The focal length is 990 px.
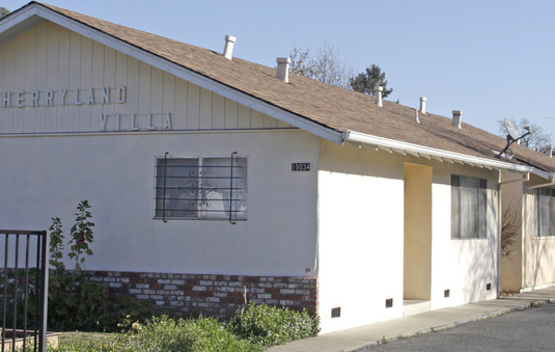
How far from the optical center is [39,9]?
1515cm

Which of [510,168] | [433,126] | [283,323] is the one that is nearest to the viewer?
[283,323]

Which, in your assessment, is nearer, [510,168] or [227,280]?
[227,280]

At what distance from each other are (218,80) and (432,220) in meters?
5.22

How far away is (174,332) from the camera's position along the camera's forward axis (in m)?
12.2

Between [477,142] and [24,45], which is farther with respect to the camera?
[477,142]

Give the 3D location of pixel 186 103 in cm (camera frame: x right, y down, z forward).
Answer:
(-136, -109, 1480)

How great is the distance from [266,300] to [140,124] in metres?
3.34

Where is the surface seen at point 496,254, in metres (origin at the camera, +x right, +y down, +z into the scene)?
(4.63, 1.67, 20.88)

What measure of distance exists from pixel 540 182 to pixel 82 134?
39.6 ft

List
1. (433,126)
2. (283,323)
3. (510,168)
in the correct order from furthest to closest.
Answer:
(433,126), (510,168), (283,323)

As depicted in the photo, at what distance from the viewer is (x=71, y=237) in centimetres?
1557

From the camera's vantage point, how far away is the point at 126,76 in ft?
50.2

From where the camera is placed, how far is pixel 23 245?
51.8ft

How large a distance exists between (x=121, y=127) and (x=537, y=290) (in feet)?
40.3

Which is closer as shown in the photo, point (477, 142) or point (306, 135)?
point (306, 135)

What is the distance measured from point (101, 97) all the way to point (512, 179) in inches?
388

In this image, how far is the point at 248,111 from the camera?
47.2 feet

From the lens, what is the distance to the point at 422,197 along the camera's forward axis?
17.4m

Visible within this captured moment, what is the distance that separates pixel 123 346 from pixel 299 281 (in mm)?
3429

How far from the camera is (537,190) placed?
2367 cm

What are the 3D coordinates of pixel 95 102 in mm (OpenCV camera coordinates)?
(-2825, -1150, 15505)

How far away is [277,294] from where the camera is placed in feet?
46.1
